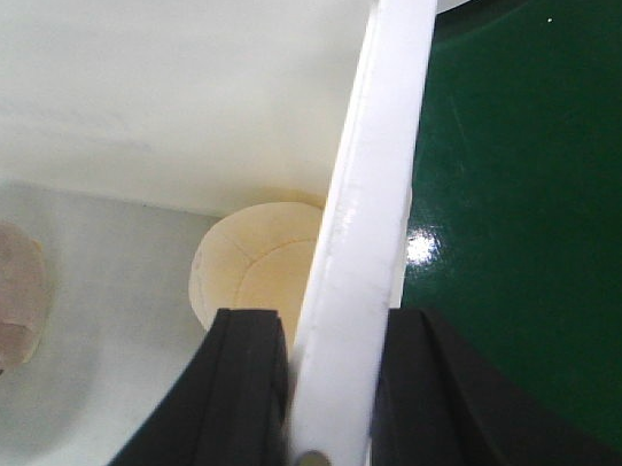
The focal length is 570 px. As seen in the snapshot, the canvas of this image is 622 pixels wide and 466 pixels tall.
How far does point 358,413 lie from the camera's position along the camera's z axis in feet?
0.291

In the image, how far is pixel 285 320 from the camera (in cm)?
27.1

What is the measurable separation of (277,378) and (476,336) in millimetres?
304

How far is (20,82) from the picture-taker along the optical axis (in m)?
0.246

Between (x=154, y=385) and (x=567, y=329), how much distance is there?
10.05 inches

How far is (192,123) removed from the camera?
0.840ft

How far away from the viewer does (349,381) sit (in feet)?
0.296

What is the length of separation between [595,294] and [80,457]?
0.326 metres

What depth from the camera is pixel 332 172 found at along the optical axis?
27.9 centimetres

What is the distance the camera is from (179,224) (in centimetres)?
37.3

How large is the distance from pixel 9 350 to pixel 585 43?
46.6cm

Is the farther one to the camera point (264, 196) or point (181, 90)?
point (264, 196)

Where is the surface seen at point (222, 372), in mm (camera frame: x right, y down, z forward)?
(-13, 21, 88)

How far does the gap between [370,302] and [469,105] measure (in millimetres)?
390

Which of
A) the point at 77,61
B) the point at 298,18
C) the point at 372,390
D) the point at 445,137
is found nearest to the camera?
the point at 372,390

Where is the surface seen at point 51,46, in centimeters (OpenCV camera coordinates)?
(-9.7, -7.0, 21.3)

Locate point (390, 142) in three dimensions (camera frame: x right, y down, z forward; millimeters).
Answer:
(16, -18, 110)

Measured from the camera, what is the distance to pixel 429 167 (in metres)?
0.431

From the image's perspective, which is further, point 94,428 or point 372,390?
point 94,428

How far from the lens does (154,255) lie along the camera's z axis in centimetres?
36.5

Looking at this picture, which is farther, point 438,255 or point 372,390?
point 438,255

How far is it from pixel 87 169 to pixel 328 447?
29.6cm

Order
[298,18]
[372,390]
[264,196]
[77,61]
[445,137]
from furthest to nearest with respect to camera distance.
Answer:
[445,137], [264,196], [77,61], [298,18], [372,390]
